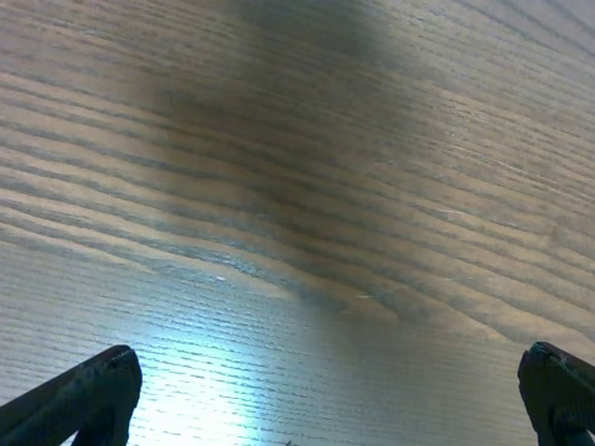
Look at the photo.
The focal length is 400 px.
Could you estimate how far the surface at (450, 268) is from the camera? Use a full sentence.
Along the camera's viewing axis, the surface at (450, 268) is 23.6 centimetres out.

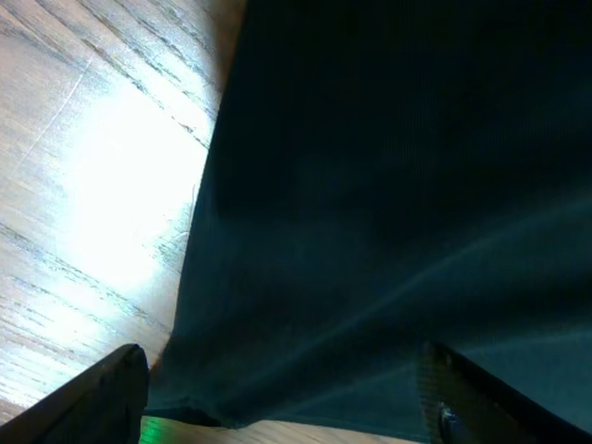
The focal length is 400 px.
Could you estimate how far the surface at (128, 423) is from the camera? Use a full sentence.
Along the camera's viewing axis, the surface at (128, 423) is 8.8 centimetres out.

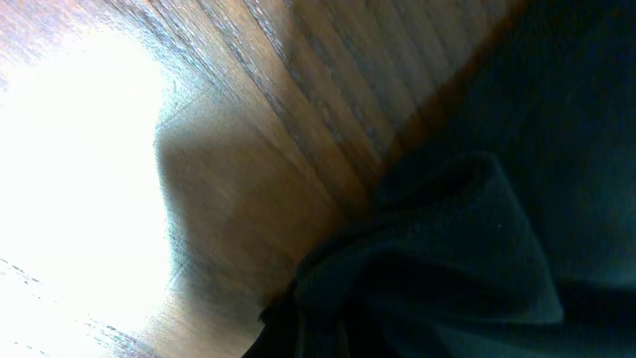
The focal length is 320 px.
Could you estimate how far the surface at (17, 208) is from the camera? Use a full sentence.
Along the camera's viewing axis, the surface at (17, 208) is 7.2 centimetres out.

